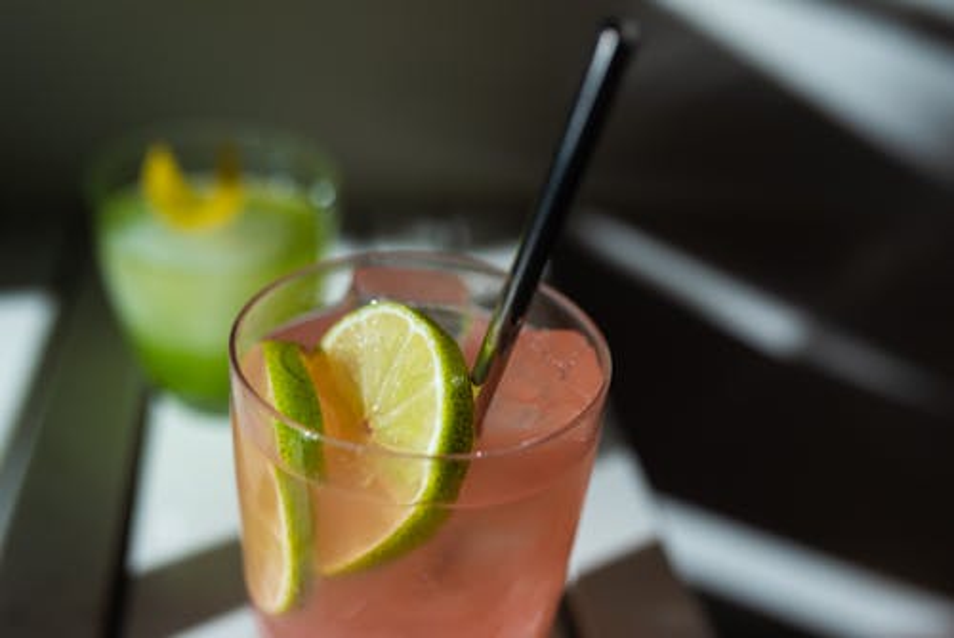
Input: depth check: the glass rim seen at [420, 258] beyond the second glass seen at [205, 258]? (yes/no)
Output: No.
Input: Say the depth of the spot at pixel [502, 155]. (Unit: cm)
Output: 71.2 centimetres.
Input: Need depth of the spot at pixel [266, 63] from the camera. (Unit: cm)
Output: 67.4 centimetres from the camera.
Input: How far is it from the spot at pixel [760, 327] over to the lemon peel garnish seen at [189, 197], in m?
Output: It comes to 0.267 metres.
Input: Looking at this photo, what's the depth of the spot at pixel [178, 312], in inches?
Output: That's 21.8 inches.
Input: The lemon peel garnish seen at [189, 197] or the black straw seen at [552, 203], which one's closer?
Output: That's the black straw.
